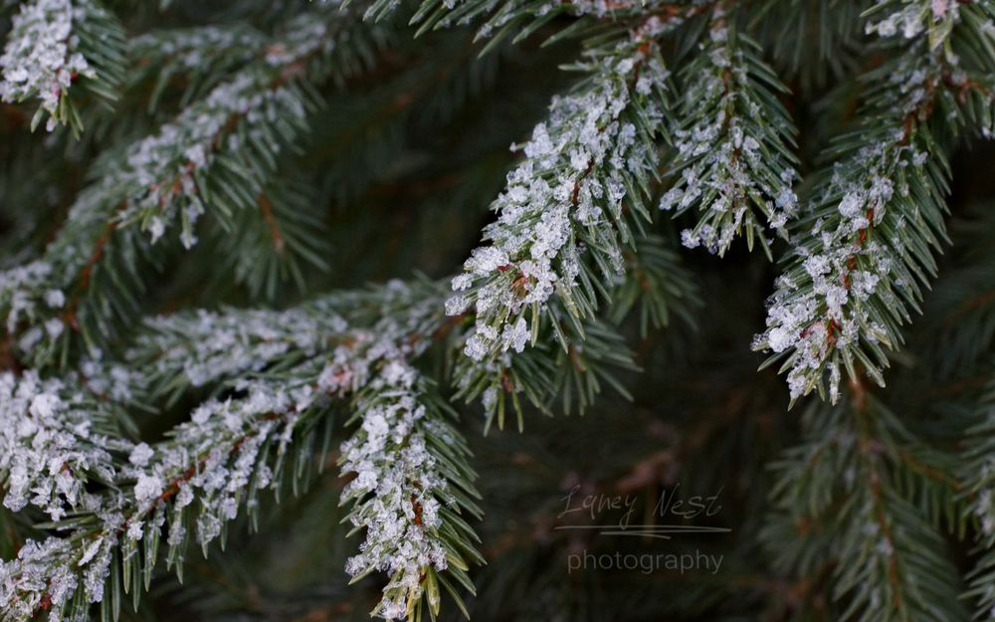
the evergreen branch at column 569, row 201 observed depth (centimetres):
26.4
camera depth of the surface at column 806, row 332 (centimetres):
25.3
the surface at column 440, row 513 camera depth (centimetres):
27.1
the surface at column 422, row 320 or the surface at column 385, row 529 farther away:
surface at column 422, row 320
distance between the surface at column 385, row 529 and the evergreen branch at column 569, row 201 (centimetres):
8.7
